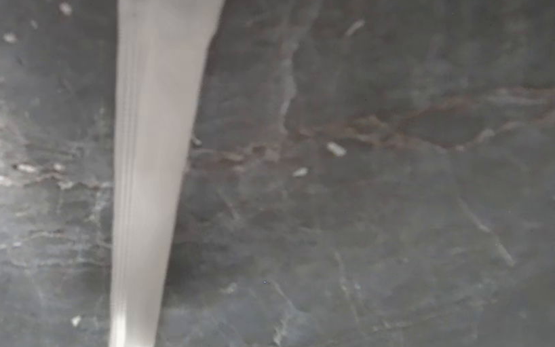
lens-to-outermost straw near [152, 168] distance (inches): 3.1
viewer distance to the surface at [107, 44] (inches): 2.5
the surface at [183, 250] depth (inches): 3.7
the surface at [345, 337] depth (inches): 5.2
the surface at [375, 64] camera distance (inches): 3.2
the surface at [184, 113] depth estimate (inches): 3.0
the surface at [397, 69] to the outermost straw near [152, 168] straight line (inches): 1.7
